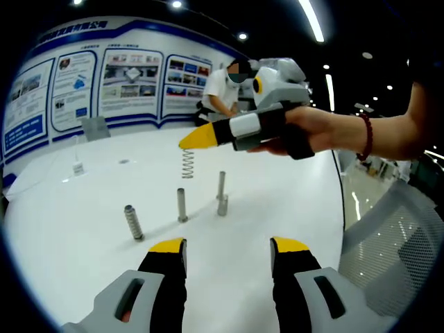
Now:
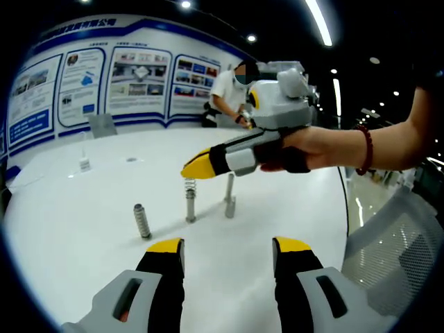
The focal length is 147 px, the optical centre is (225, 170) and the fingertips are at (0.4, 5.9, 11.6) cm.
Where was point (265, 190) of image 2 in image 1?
[259, 186]
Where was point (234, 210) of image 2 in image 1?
[227, 208]
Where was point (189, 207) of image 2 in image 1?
[180, 206]
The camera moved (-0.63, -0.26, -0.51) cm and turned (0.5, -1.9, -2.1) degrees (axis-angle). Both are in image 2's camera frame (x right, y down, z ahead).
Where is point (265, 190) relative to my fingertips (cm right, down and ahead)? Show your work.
In image 1: (259, 186)
Lens distortion: small
Corrected for the turn = (259, 186) rotated by (-0.5, 1.9, 2.1) degrees = (264, 189)
Shift in x = 264 - 265 = -1 px, too small to triangulate
Estimated depth ≈ 36.1 cm
Right of the camera ≈ 10.1 cm
Down from the camera ≈ 5.2 cm
Offset = (right, down, depth) - fingertips = (10.1, 5.2, 36.1) - (0.4, 5.9, 11.6) = (9.7, -0.7, 24.5) cm
Is that point where the fingertips would close? no
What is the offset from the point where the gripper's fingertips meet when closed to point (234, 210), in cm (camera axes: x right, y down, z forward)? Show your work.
In image 1: (227, 208)
Lens distortion: small
Corrected for the turn = (227, 208) rotated by (-0.5, 1.9, 2.1) degrees = (230, 210)
Shift in x = 230 - 234 = -4 px, too small to triangulate
Estimated depth ≈ 27.2 cm
Right of the camera ≈ 1.7 cm
Down from the camera ≈ 7.7 cm
Offset = (right, down, depth) - fingertips = (1.7, 7.7, 27.2) - (0.4, 5.9, 11.6) = (1.3, 1.8, 15.6) cm
Is that point where the fingertips would close? no
